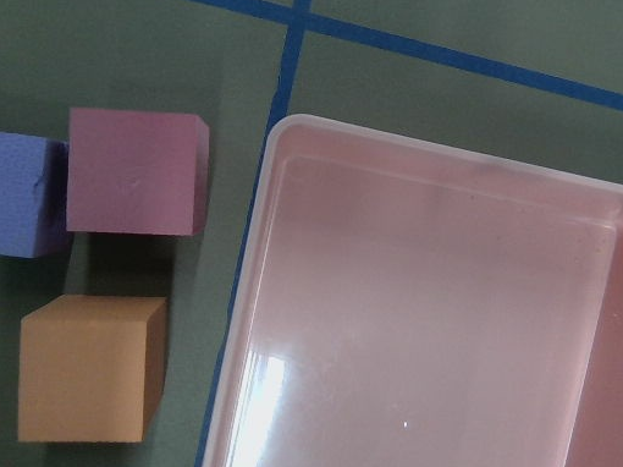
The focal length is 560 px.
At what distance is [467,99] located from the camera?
34.6cm

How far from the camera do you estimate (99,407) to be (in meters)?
0.29

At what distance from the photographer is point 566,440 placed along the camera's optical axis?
36.9 centimetres

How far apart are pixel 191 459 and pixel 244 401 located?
0.160 feet

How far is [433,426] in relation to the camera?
1.185 ft

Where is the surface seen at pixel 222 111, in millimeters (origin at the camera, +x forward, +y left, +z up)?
(335, 52, 72)

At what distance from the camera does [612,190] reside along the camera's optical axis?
0.837 ft

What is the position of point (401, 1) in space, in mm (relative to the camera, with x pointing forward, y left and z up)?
(337, -54, 140)

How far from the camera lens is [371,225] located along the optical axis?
0.35 m

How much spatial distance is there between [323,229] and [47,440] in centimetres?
18.4

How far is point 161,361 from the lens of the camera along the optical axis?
0.33m

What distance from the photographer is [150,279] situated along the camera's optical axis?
13.42 inches

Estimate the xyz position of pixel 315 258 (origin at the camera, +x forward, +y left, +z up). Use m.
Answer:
(0.346, -0.003, -0.015)

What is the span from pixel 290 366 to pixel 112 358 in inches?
4.29

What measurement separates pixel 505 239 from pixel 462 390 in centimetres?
10.1

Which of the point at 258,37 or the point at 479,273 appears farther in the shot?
the point at 479,273

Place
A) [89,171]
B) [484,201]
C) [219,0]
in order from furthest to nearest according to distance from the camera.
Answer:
[484,201] → [219,0] → [89,171]

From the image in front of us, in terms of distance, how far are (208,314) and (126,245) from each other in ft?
0.21

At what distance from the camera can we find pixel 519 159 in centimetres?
35.2

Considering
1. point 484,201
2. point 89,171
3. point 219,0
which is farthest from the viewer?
point 484,201

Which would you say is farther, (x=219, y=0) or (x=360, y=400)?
(x=360, y=400)

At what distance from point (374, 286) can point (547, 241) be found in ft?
0.38
